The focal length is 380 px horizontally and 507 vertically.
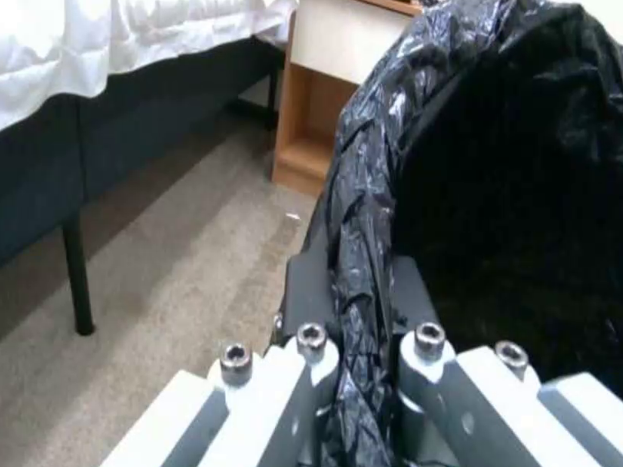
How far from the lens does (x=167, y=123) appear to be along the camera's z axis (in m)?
0.686

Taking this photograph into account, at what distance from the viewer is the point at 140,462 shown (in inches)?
2.61

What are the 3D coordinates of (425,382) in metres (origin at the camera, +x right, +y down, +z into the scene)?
(0.027, 0.027, 0.088)

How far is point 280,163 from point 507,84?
98.2 centimetres

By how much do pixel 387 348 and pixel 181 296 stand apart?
0.687 m

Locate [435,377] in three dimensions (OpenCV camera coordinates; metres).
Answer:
(0.030, 0.026, 0.088)

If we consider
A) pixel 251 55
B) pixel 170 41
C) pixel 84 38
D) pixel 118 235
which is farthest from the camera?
pixel 251 55

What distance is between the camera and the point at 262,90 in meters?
1.506

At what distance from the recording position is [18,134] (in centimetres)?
38.5

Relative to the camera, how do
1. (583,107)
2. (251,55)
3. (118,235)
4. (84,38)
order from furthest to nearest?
(251,55), (118,235), (84,38), (583,107)

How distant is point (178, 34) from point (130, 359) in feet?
1.288

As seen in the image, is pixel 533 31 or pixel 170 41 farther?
pixel 170 41

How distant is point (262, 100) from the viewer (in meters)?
1.513

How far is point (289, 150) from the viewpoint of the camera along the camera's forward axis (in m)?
1.149

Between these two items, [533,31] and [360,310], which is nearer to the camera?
[360,310]

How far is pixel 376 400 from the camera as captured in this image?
8.9cm

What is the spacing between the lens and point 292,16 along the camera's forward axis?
0.958 m

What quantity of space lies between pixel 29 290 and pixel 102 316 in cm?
13.7

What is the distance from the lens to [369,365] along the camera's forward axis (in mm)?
92

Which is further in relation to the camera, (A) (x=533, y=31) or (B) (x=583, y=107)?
(B) (x=583, y=107)

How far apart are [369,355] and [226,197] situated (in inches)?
37.78

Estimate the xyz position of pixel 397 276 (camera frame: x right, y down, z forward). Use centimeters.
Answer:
(2.7, 1.0, 11.6)

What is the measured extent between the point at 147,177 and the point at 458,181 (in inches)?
38.52
